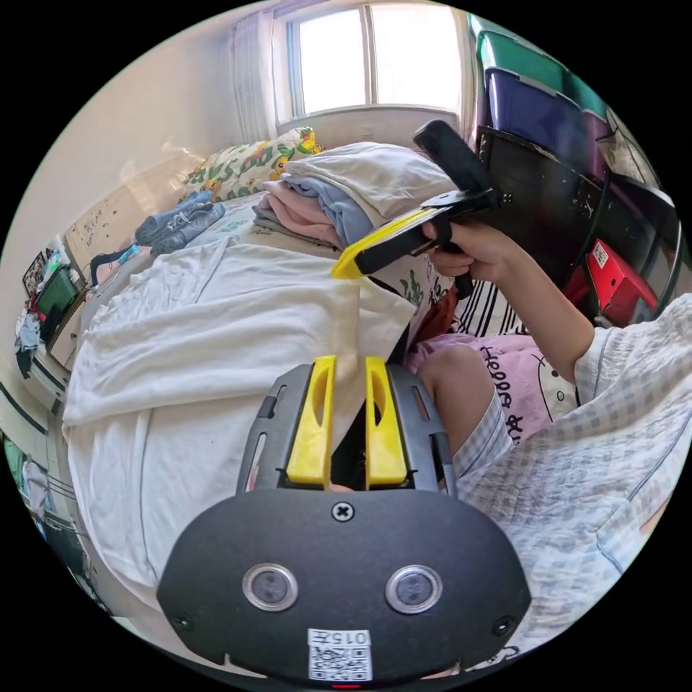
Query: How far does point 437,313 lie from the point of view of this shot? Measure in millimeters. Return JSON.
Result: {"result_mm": 780}
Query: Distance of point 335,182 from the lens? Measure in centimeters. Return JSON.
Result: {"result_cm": 38.0}
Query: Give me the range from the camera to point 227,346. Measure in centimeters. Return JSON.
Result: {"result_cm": 24.8}
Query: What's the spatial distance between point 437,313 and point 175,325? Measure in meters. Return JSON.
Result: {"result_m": 0.848}
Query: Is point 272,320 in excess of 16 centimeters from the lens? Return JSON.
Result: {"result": true}
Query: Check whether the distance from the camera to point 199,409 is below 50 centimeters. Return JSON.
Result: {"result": true}
